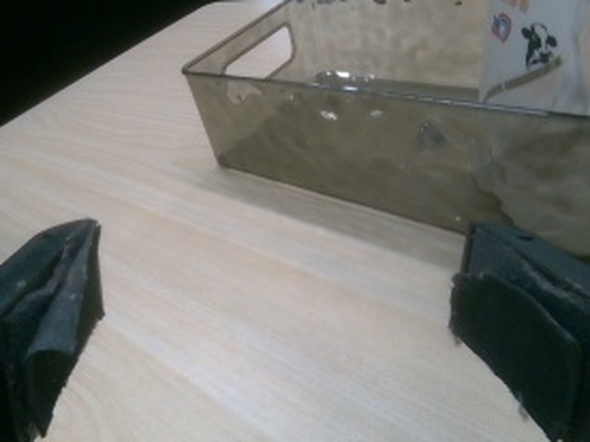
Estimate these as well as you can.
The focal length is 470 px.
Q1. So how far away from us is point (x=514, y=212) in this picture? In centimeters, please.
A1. around 22.0 centimeters

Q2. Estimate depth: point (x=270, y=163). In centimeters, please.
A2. around 30.0 centimeters

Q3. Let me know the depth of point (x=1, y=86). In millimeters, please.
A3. around 1114 millimeters

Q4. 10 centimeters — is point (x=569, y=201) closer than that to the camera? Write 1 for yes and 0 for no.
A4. 0

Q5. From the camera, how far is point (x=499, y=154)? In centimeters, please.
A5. around 20.3 centimeters

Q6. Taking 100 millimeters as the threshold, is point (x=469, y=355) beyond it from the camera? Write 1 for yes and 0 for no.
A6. 1

